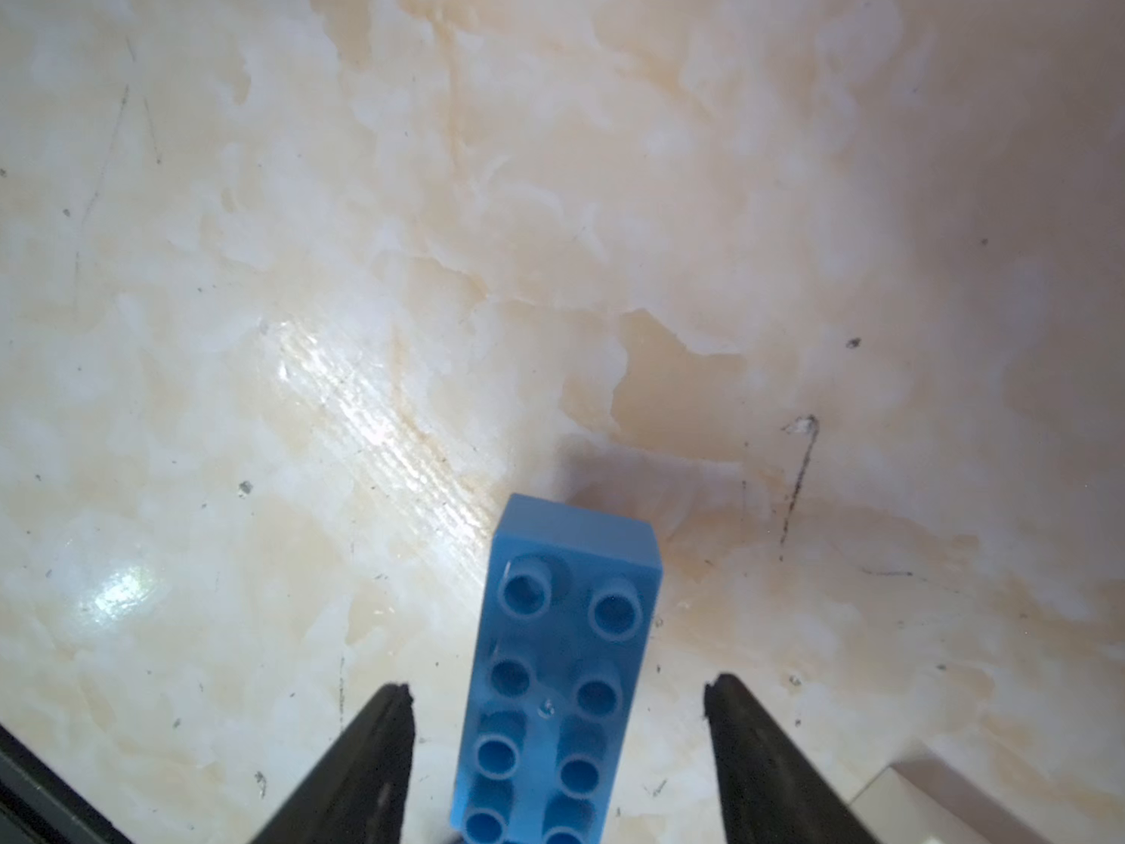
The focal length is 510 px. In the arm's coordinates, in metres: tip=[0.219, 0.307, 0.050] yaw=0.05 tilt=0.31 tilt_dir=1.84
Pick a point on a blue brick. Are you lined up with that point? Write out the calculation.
Blue brick: pixel (574, 568)
Where the gripper would land: (565, 711)
Error right in the picture ≈ 0.001 m
Error up in the picture ≈ 0.028 m
Picture right, in the arm's axes = (cos(yaw), sin(yaw)) = (cos(0.05), sin(0.05)) = (0.999, 0.050)
Picture up, in the arm's axes = (-sin(yaw), cos(yaw)) = (-0.050, 0.999)
Move = error right · picture right + error up · picture up = 0.001 · (0.999, 0.050) + 0.028 · (-0.050, 0.999) = (0.000, 0.028) m
Target = tip + move = (0.219, 0.307) + (0.000, 0.028) = (0.219, 0.335) m
Distance to move = √(0.000² + 0.028²) = 0.028 m
Lined up (within 0.02 m)? 0.028 ≥ 0.02, so no
